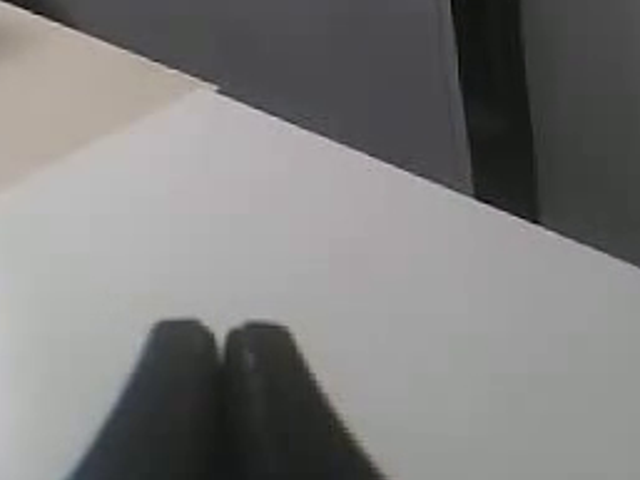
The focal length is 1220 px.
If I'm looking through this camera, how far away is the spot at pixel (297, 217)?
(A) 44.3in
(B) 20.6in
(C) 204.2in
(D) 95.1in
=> (A)
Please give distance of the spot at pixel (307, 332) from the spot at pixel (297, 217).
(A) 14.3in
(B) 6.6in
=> (B)
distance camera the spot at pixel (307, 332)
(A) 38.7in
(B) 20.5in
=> (A)
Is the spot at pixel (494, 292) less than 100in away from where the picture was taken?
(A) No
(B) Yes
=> (B)
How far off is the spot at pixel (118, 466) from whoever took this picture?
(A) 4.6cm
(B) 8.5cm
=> (B)
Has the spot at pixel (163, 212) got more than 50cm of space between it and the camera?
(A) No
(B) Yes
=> (B)
